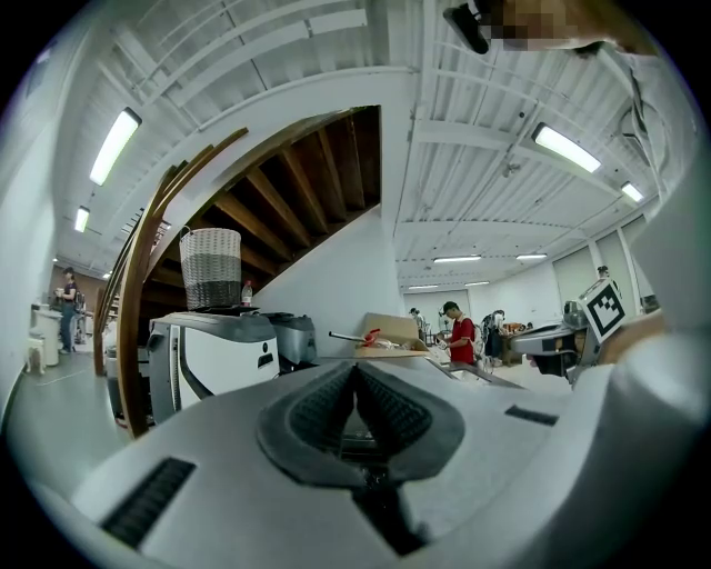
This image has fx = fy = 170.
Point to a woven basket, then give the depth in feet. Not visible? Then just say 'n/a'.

(210, 267), 2.4ft

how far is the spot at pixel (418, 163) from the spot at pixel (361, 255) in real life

4.1ft.

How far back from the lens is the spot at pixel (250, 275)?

5.9ft.

